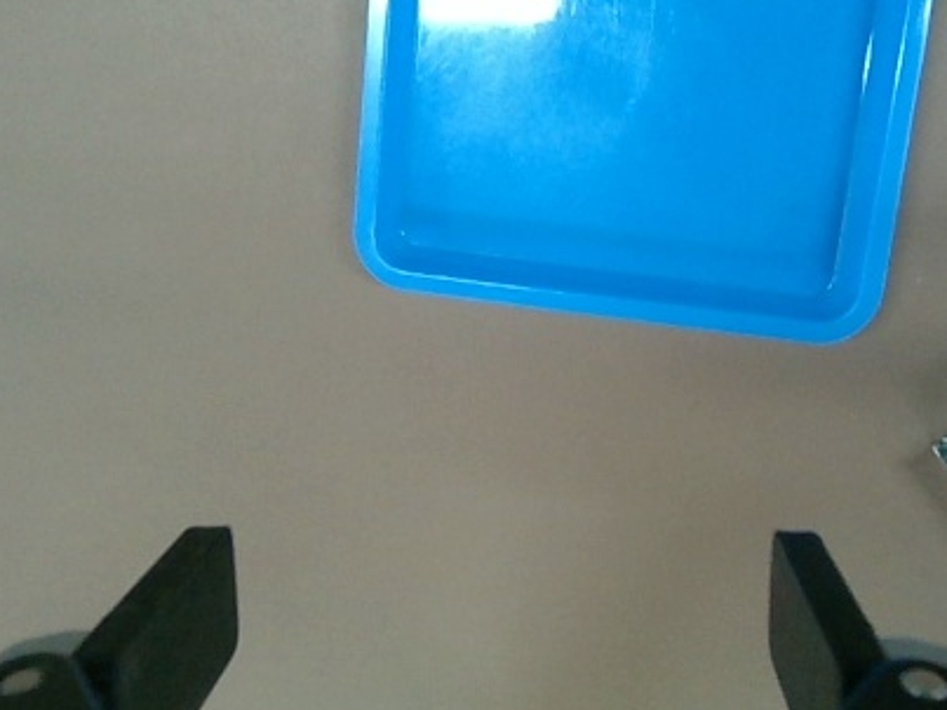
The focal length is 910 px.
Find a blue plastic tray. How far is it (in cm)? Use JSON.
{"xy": [642, 85], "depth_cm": 58.0}
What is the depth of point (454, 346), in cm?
62.1
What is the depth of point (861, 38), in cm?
56.2
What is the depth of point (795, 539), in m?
0.14
